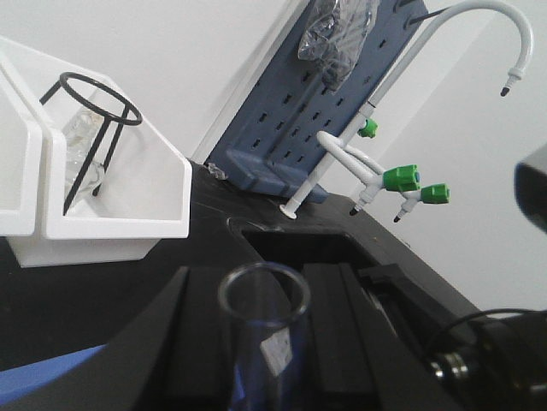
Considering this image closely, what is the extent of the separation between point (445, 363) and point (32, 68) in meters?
0.472

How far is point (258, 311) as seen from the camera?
0.090 m

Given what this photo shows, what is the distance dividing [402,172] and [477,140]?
0.700m

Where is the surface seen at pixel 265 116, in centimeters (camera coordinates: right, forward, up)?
(1.4, 83.3, 14.4)

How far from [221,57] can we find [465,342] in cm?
60.7

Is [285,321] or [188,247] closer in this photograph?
[285,321]

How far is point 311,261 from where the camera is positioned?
0.977 m

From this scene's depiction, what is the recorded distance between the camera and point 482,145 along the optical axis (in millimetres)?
1206

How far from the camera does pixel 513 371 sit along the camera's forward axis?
0.736 ft

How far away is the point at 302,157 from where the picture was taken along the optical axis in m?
1.017

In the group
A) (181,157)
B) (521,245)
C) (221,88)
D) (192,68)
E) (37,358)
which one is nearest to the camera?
(37,358)

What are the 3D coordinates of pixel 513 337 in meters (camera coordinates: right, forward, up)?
(0.141, 0.234, -0.082)

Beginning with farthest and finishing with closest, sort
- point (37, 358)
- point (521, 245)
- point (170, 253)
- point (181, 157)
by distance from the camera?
point (521, 245) → point (170, 253) → point (181, 157) → point (37, 358)

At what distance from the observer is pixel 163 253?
50.1 centimetres

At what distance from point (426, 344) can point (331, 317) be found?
0.227 meters

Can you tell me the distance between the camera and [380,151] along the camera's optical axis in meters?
1.363

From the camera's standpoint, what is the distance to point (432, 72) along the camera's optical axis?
1240 millimetres

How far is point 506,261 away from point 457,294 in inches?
6.22

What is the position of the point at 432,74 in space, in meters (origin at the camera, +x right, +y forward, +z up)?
(0.512, 1.244, 0.338)

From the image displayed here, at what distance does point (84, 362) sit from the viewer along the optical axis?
76 millimetres

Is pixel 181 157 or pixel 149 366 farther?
pixel 181 157

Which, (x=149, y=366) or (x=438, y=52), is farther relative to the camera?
(x=438, y=52)

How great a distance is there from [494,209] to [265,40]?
828 mm
